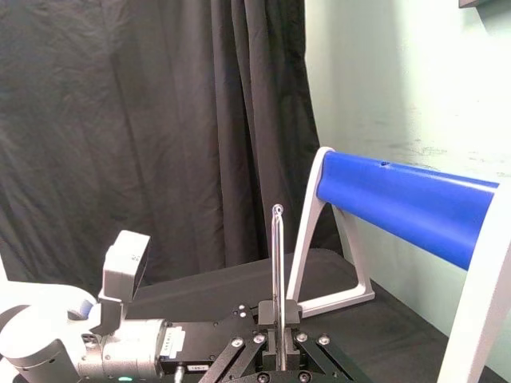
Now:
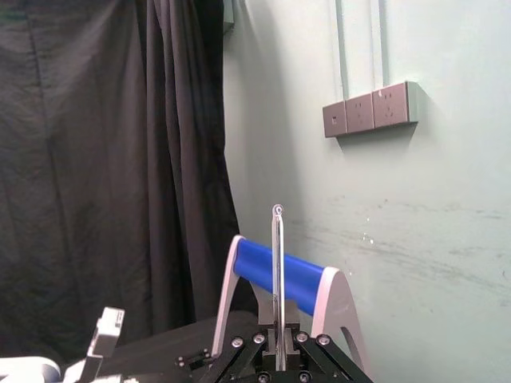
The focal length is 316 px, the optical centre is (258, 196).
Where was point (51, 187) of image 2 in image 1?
[119, 110]
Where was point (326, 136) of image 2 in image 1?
[461, 5]
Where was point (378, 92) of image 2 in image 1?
out of view
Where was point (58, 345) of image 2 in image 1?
hidden
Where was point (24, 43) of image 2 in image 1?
out of view
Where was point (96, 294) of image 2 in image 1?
[170, 223]
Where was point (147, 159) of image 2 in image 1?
[213, 72]
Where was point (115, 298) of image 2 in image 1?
[187, 227]
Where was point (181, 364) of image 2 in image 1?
[242, 314]
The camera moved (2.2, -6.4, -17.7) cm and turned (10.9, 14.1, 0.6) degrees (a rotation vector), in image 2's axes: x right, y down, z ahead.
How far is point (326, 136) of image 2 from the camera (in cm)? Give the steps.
Same point in image 1: (461, 5)
Lens distortion: small
With the camera's turn undone = (461, 5) rotated by (-10.9, -14.1, -0.6) degrees = (352, 93)
Disparity in y = 93 − 136 = -43 px
Pixels from centre = 93 − 196 = -103 px
Depth = (focal length × move down − pixels from centre × move ahead) / disparity = (316 × (-6.4) − (-103) × (-17.7)) / (-43) = (-2022.4 − 1823.1) / (-43) = -3845.5 / (-43) = 89.4 cm
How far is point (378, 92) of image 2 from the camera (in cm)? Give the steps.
Same point in image 1: out of view, so can't triangulate
Depth ≈ 71.0 cm
